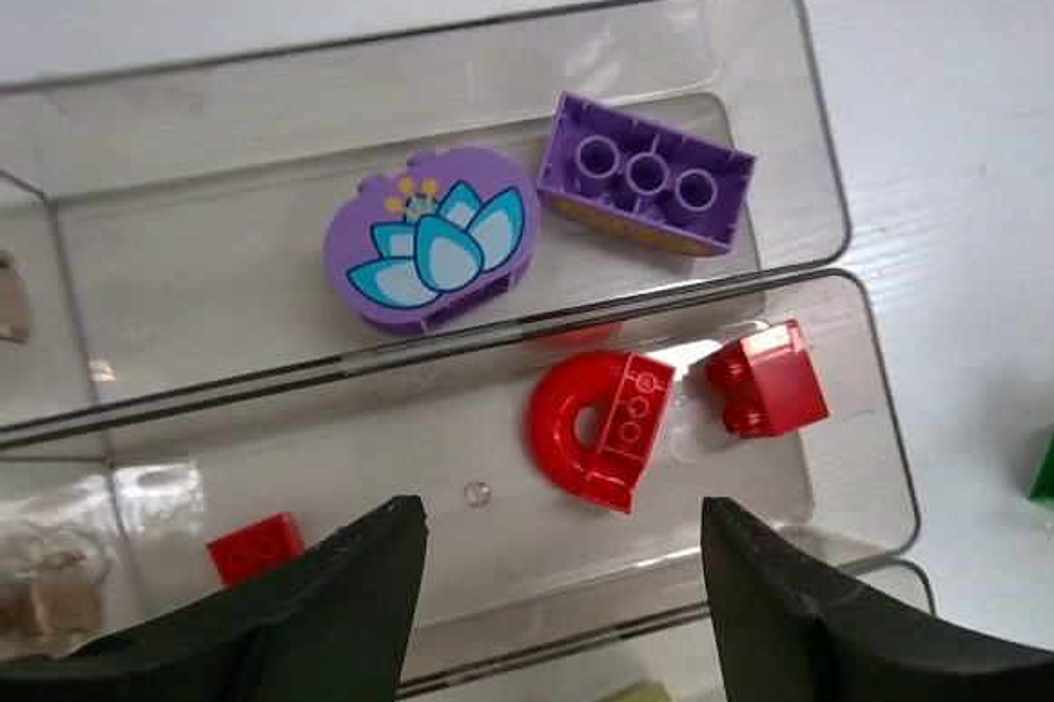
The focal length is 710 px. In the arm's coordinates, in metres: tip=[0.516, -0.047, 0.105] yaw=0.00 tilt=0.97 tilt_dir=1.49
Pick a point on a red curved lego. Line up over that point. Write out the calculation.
Red curved lego: pixel (626, 383)
Going straight down, the gripper lands at: (537, 502)
Offset right in the image ≈ 0.027 m
Offset up in the image ≈ 0.037 m
Image right, in the arm's axes = (cos(yaw), sin(yaw)) = (cos(0.00), sin(0.00)) = (1.000, 0.000)
Image up, in the arm's axes = (-sin(yaw), cos(yaw)) = (0.000, 1.000)
Move = offset right · image right + offset up · image up = 0.027 · (1.000, 0.000) + 0.037 · (0.000, 1.000) = (0.027, 0.037) m
Target = tip + move = (0.516, -0.047) + (0.027, 0.037) = (0.543, -0.010) m
Distance to move = √(0.027² + 0.037²) = 0.046 m
Lined up to begin with (within 0.02 m)? 0.046 ≥ 0.02, so no
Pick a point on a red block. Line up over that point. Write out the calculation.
Red block: pixel (267, 543)
Going straight down, the gripper lands at: (537, 502)
Offset right in the image ≈ -0.082 m
Offset up in the image ≈ -0.011 m
Image right, in the arm's axes = (cos(yaw), sin(yaw)) = (cos(0.00), sin(0.00)) = (1.000, 0.000)
Image up, in the arm's axes = (-sin(yaw), cos(yaw)) = (0.000, 1.000)
Move = offset right · image right + offset up · image up = -0.082 · (1.000, 0.000) + (-0.011) · (0.000, 1.000) = (-0.082, -0.011) m
Target = tip + move = (0.516, -0.047) + (-0.082, -0.011) = (0.434, -0.058) m
Distance to move = √((-0.082)² + (-0.011)²) = 0.083 m
Lined up to begin with (within 0.02 m)? 0.083 ≥ 0.02, so no
